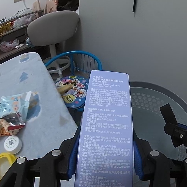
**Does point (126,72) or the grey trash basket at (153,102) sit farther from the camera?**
I think point (126,72).

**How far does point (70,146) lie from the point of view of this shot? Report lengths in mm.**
It's about 84 millimetres away.

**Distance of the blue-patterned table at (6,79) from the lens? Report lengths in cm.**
Maybe 34.3 centimetres.

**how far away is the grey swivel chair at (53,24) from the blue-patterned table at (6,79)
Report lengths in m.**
I'd say 0.473 metres.

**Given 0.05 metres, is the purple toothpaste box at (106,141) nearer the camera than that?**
No.

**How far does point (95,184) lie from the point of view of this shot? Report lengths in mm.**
Somewhere near 66 millimetres.

